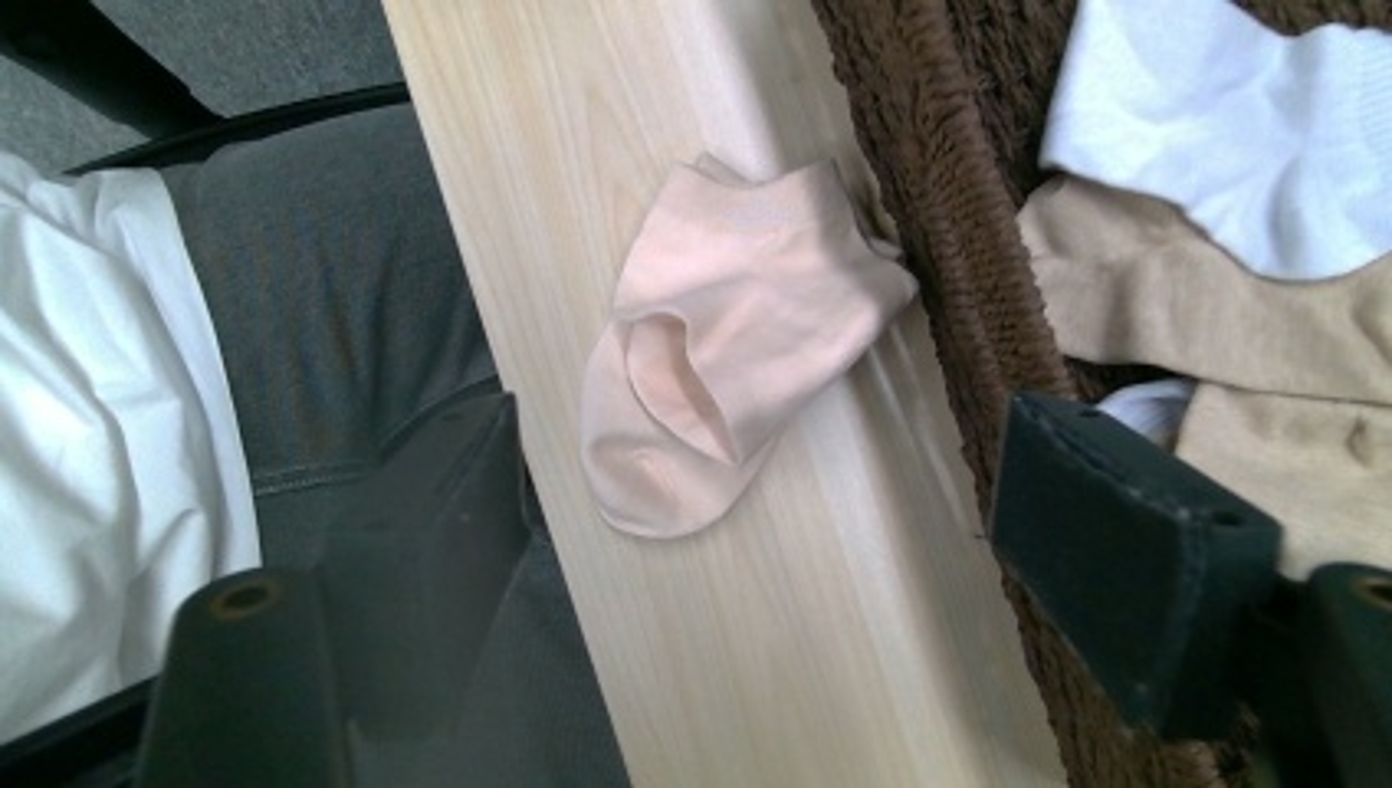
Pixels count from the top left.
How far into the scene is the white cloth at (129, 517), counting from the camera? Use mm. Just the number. 324
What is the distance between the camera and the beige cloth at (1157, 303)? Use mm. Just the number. 240
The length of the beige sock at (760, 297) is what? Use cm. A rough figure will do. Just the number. 14
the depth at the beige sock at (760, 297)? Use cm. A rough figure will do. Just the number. 25
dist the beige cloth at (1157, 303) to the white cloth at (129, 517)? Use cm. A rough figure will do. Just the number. 43
